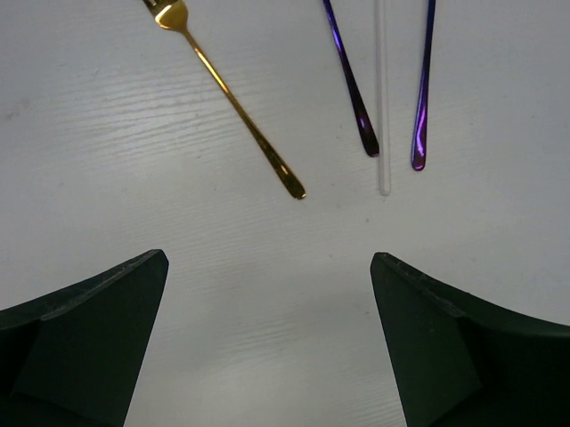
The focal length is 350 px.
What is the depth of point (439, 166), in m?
0.27
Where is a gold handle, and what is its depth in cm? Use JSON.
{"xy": [291, 182], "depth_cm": 26.3}
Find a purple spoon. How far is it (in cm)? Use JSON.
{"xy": [420, 129], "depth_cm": 26.6}
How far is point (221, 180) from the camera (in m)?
0.26
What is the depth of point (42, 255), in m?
0.26
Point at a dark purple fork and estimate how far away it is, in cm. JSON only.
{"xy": [362, 122], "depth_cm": 26.3}
